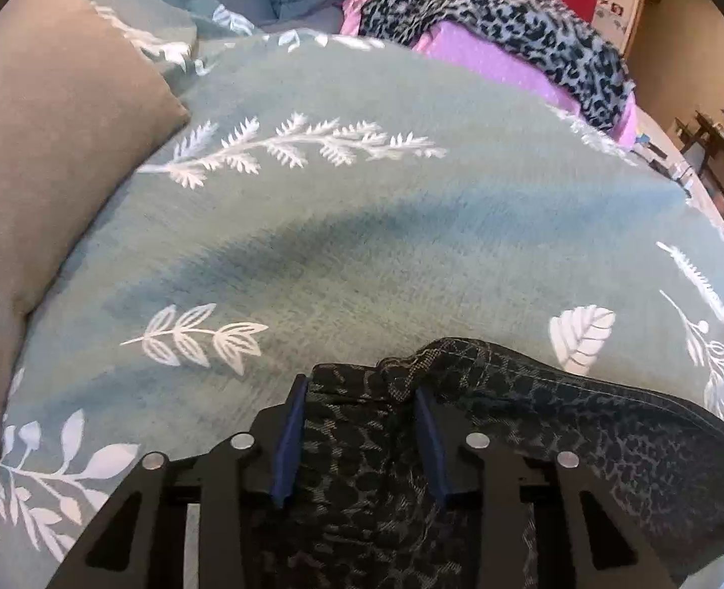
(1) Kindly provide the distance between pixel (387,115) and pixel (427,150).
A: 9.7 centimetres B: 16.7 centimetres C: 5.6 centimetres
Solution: C
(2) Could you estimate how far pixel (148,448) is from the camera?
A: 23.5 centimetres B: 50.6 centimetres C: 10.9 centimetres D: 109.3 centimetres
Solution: C
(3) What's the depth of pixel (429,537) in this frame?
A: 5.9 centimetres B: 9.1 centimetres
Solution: B
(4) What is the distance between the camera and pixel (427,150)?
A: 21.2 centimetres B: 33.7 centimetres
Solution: A
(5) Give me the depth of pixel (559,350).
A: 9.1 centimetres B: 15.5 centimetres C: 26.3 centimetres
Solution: B
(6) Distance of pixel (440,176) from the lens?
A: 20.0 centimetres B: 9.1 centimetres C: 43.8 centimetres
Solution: A
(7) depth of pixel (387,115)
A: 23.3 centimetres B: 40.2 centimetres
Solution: A
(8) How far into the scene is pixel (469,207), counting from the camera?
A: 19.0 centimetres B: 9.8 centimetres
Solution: A
